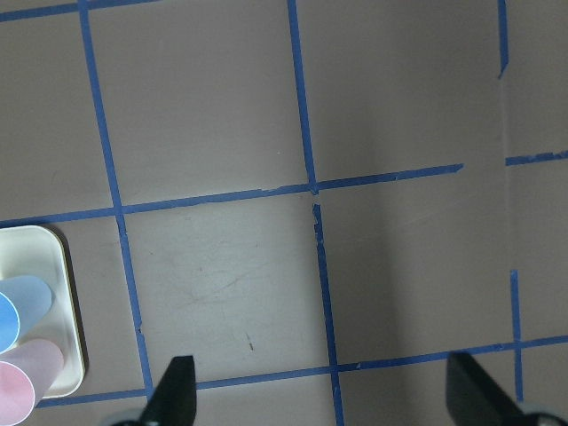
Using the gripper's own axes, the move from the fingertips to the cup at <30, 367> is 0.303 metres to the left, 0.149 metres down and 0.285 metres forward.
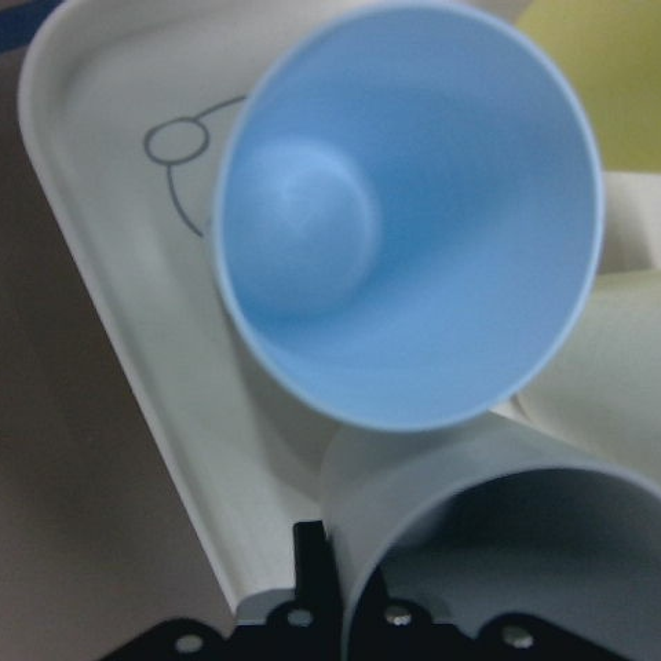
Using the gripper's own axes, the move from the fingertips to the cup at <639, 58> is 0.065 metres to the right, 0.119 metres up and 0.009 metres back.
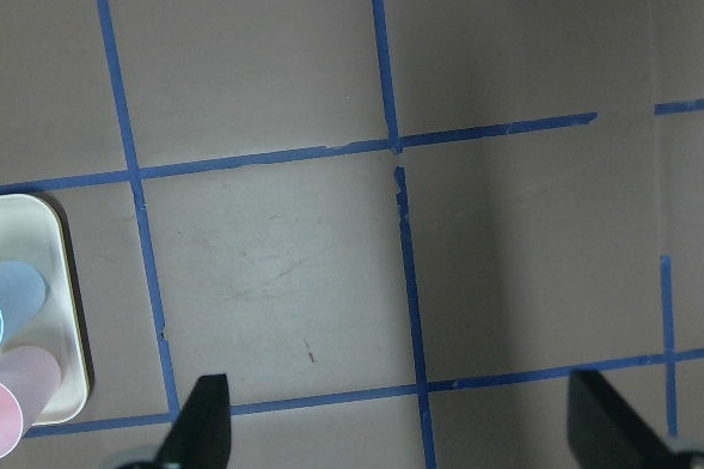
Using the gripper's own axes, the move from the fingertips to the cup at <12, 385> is 0.299 metres to the left, 0.144 metres down and 0.284 metres forward.
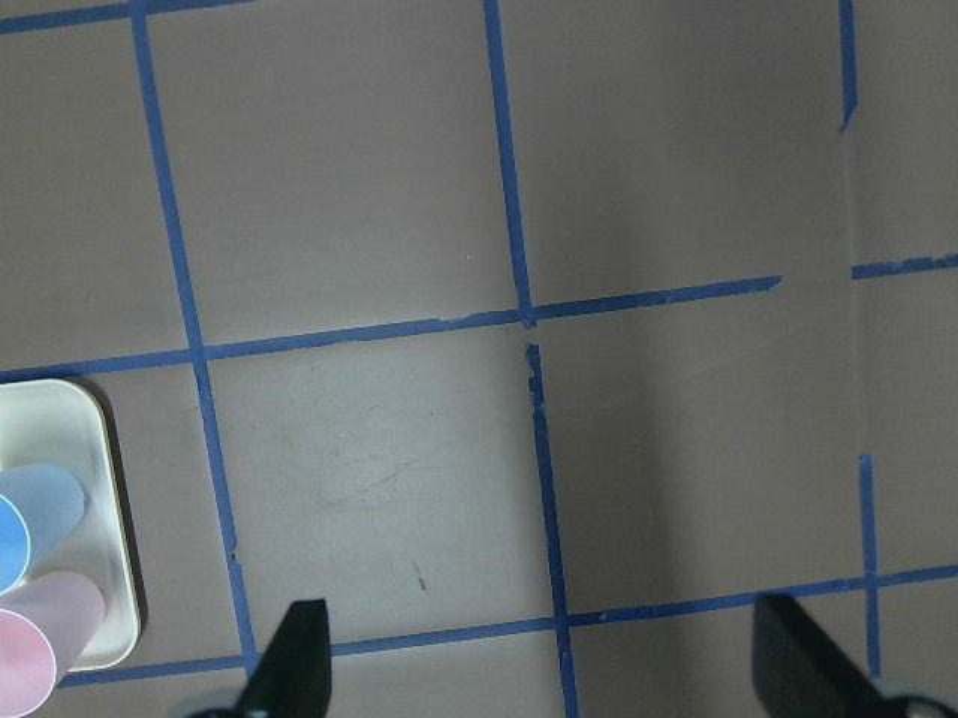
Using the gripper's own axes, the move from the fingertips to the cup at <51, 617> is 0.306 metres to the left, 0.149 metres down and 0.288 metres forward.
